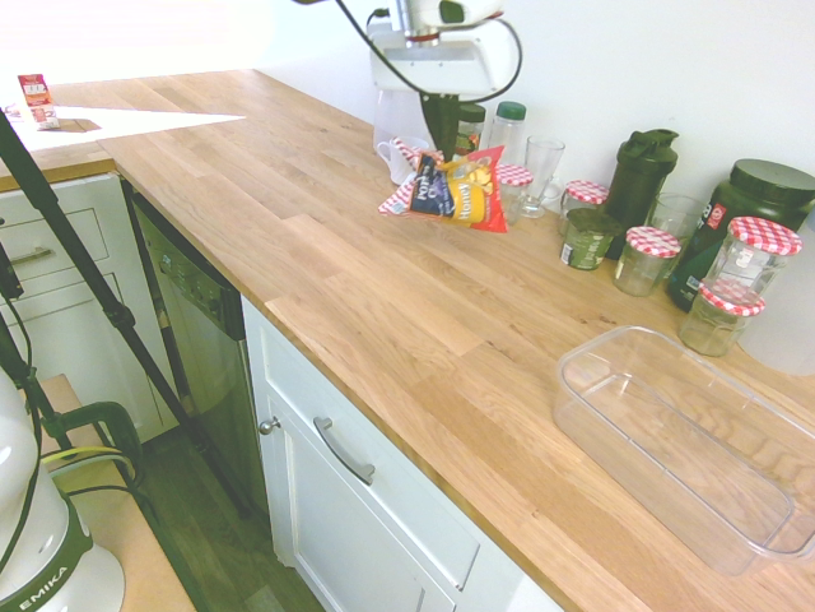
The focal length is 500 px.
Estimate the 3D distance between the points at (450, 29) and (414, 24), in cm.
4.2
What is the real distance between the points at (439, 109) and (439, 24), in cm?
11.1
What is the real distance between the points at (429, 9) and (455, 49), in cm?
5.2
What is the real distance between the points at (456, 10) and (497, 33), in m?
0.053
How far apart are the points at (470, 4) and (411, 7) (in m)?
0.067
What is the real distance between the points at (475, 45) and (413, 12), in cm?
7.9
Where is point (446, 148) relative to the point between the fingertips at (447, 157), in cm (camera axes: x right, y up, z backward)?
-0.4, 0.5, 2.3
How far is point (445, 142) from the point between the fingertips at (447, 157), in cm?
3.1
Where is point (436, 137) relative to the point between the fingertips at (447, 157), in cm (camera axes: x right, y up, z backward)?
-1.8, 2.1, 2.4
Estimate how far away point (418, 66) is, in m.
0.623
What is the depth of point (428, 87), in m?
0.630
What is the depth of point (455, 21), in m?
0.539
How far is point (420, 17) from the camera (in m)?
0.554
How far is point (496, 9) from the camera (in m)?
0.544
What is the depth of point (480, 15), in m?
0.530
